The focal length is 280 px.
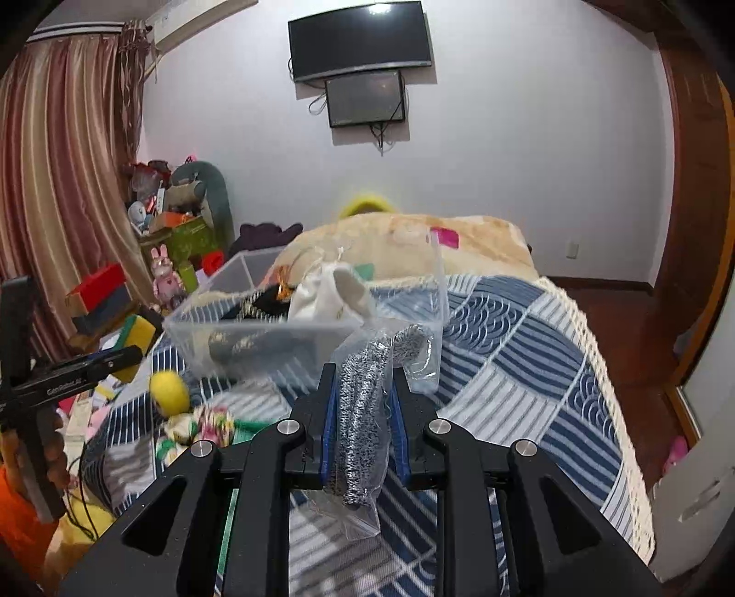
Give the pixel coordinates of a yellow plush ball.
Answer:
[169,391]

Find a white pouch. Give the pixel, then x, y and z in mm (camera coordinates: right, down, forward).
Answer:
(326, 294), at (-25, -8, 222)

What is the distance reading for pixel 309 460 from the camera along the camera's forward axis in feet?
0.21

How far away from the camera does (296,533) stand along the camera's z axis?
0.431 feet

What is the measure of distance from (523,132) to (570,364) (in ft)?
5.01

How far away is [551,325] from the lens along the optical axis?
0.22 meters

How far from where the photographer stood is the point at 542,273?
1.53 m

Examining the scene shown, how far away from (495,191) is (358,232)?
3.368 feet

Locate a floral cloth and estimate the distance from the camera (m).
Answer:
[207, 425], 0.193 m

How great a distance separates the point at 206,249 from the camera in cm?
155.2

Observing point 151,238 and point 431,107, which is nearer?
point 431,107

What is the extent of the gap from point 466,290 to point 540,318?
0.10 meters

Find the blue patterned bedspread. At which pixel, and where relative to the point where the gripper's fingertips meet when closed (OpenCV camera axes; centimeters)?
(528,368), offset (13.8, 1.5, 7.0)

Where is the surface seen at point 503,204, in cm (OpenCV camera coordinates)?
(80.8, -56.5, 137.3)

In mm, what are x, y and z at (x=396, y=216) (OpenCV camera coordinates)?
(115, -272, 841)

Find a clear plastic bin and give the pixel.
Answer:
(257, 331)

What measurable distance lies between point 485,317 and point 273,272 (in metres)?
0.27

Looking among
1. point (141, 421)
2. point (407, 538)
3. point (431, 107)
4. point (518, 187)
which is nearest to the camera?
point (407, 538)

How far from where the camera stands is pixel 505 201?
1363 mm

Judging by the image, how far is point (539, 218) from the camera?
1.36m

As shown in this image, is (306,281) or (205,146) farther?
(205,146)

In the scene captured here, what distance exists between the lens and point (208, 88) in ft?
4.09
